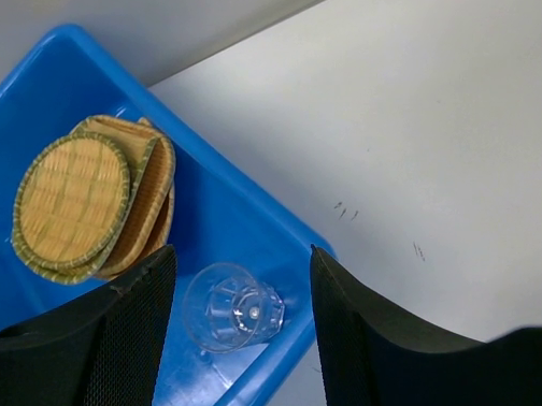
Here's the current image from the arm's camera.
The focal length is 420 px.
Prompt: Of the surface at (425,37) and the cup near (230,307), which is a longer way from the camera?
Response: surface at (425,37)

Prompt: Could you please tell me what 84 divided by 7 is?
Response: 84 divided by 7 is 12.

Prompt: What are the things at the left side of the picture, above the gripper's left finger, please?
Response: Woven coasters or small mats

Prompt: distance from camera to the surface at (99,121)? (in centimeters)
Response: 57.2

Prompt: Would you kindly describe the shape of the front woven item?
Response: It is flat and round.

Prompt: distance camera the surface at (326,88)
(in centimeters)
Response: 53.1

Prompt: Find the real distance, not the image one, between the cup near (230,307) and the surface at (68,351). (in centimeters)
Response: 37.6

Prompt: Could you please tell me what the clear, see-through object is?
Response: It looks like a clear cup or glass lying on its side.

